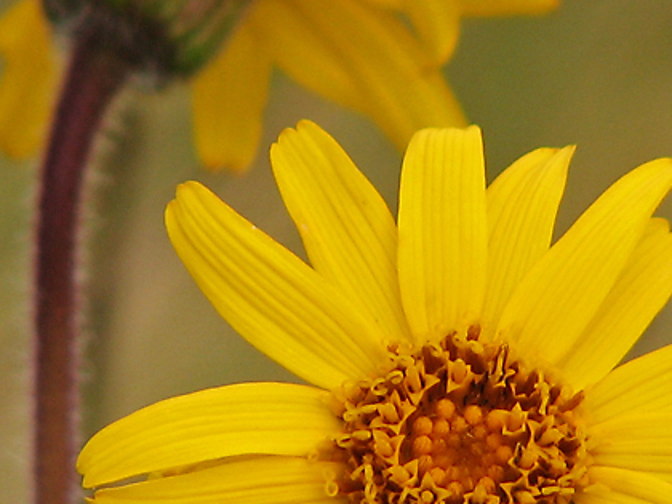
> Checking: how far is the yellow flower at (463, 468) from my camera right now? Tell me briefly.
Approximately 172 mm.
